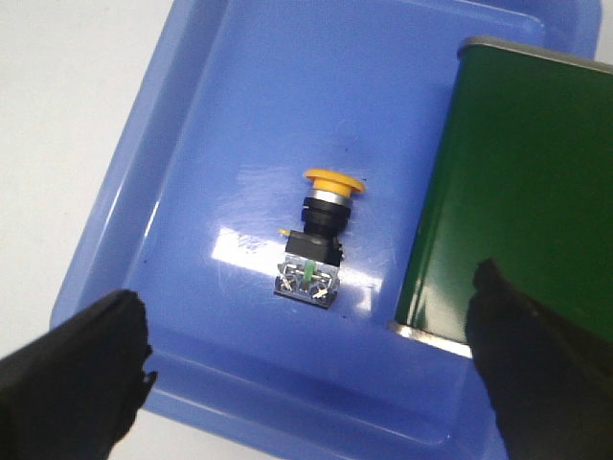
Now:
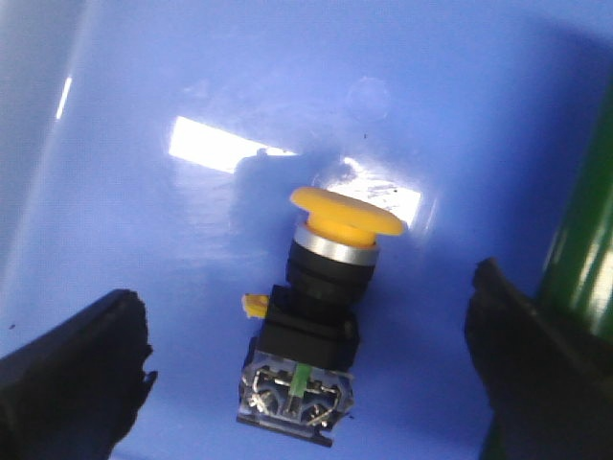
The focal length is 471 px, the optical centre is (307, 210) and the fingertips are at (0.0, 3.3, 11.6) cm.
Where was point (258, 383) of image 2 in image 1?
[285, 272]
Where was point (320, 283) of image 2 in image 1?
[320, 215]
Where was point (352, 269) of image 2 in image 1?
[338, 207]
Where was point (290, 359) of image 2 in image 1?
[303, 257]
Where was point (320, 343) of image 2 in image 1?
[319, 248]
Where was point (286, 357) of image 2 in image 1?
[301, 256]
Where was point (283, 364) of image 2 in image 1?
[300, 261]
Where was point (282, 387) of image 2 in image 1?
[299, 274]
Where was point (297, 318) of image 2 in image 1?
[307, 235]
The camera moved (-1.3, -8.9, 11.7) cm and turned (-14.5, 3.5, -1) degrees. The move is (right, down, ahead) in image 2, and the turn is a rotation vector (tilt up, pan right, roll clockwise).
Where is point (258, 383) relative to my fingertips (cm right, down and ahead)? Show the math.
Match in image 1: (285, 272)
Lens distortion: small
With the camera's turn undone = (285, 272) rotated by (14.5, -3.5, 1) degrees = (256, 151)
Shift in y = 151 − 383 = -232 px
Pixels from centre = 151 − 210 = -59 px
Depth = (focal length × move down − pixels from centre × move ahead) ÷ shift = (471 × (-8.9) − (-59) × 11.7) ÷ (-232) = (-4191.9 − (-690.3)) ÷ (-232) = -3501.6 ÷ (-232) = 15.1 cm
Right of the camera = (x − centre x) × depth ÷ focal length = (258 − 307) × 15.1 ÷ 471 = -1.6 cm
Down from the camera = (y − centre y) × depth ÷ focal length = (383 − 210) × 15.1 ÷ 471 = 5.5 cm
Offset = (right, down, depth) − fingertips = (-1.6, 5.5, 15.1) − (0.0, 3.3, 11.6) = (-1.6, 2.2, 3.5) cm
Between the fingers? no
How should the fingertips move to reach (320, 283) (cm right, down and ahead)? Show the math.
Match in image 1: (320, 215)
Lens distortion: small
With the camera's turn undone = (320, 215) rotated by (14.5, -3.5, 1) degrees = (292, 93)
Shift in y = 93 − 283 = -190 px
Pixels from centre = 93 − 210 = -117 px
Depth = (focal length × move down − pixels from centre × move ahead) ÷ shift = (471 × (-8.9) − (-117) × 11.7) ÷ (-190) = (-4191.9 − (-1368.9)) ÷ (-190) = -2823 ÷ (-190) = 14.9 cm
Right of the camera = (x − centre x) × depth ÷ focal length = (320 − 307) × 14.9 ÷ 471 = 0.4 cm
Down from the camera = (y − centre y) × depth ÷ focal length = (283 − 210) × 14.9 ÷ 471 = 2.3 cm
Offset = (right, down, depth) − fingertips = (0.4, 2.3, 14.9) − (0.0, 3.3, 11.6) = (0.4, -1.0, 3.3) cm
Between the fingers? no
